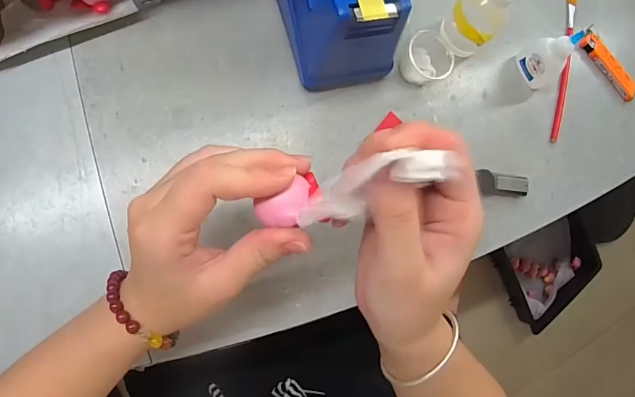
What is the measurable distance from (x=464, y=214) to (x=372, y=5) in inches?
4.89

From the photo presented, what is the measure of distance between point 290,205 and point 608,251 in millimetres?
1288

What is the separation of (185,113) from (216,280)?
152mm

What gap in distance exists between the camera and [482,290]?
112.6cm

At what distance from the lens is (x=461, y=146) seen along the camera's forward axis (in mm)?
199

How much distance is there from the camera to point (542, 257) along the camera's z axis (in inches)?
45.71

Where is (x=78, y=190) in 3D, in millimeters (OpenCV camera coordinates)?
(-173, -5, 291)

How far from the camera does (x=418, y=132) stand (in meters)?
0.19

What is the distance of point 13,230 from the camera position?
27.8 centimetres

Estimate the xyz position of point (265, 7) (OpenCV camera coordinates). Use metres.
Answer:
(-0.035, -0.149, 0.327)

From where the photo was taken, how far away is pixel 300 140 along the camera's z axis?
0.32 metres

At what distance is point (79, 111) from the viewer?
0.30 m

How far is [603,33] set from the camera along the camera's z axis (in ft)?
1.26

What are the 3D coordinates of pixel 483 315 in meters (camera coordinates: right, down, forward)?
(0.467, 0.313, 1.134)

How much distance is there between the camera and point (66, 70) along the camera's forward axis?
0.30 metres
